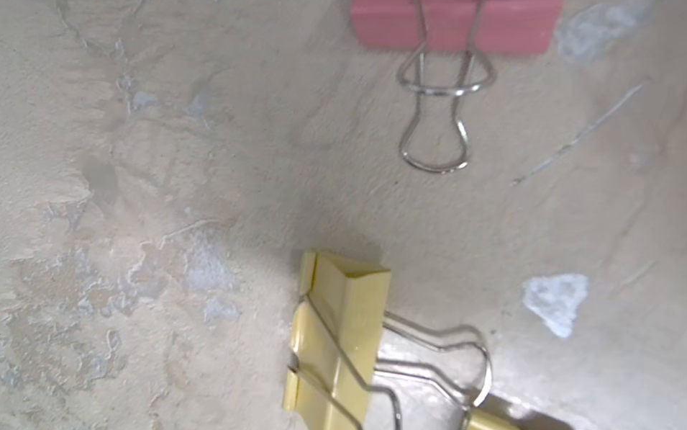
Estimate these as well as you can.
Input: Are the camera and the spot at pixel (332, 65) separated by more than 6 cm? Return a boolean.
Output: true
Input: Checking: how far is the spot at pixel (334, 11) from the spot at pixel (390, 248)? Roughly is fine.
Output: about 7 cm
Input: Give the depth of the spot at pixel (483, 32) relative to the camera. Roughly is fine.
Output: about 12 cm
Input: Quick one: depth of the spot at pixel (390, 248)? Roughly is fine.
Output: about 15 cm
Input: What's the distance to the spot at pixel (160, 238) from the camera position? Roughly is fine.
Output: about 16 cm
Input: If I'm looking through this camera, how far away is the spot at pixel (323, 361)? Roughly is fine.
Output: about 15 cm
